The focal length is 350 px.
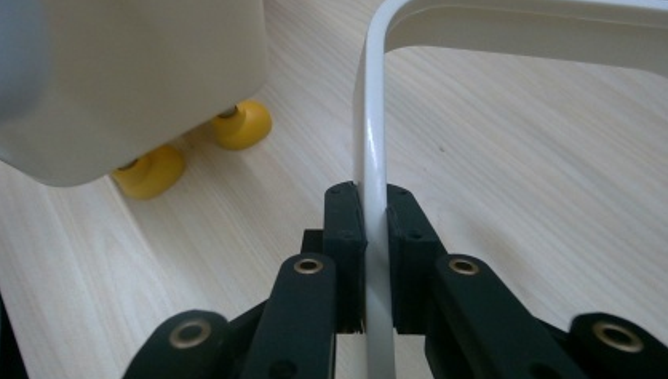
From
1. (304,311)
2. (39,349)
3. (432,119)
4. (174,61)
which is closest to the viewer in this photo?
(304,311)

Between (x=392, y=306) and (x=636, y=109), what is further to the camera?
(x=636, y=109)

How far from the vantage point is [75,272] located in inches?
8.69

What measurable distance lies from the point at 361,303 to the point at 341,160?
0.632ft

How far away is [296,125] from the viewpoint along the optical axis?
11.16 inches

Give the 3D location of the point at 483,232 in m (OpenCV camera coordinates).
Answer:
(0.104, 0.030, 0.242)

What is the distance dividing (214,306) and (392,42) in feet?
0.588

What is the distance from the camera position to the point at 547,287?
8.82 inches

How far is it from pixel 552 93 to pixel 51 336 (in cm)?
41.6

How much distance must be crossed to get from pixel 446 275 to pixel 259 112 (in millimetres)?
229

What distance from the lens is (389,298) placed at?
8.1 centimetres

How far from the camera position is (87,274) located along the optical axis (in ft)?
0.722

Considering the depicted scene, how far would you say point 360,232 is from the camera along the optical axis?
0.080m

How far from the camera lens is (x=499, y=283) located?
6.4 cm

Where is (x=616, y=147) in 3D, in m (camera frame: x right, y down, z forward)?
(0.232, -0.034, 0.283)

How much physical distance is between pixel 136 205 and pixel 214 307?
96 millimetres

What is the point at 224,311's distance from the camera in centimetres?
21.1

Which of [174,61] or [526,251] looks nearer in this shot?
[174,61]

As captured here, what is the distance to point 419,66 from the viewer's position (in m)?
0.323

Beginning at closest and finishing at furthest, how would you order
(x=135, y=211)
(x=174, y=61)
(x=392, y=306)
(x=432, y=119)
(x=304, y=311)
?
1. (x=304, y=311)
2. (x=392, y=306)
3. (x=174, y=61)
4. (x=135, y=211)
5. (x=432, y=119)

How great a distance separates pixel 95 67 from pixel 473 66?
0.993 ft

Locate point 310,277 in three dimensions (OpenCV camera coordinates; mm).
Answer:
(-5, 17, 68)

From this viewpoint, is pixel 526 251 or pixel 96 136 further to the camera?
pixel 526 251
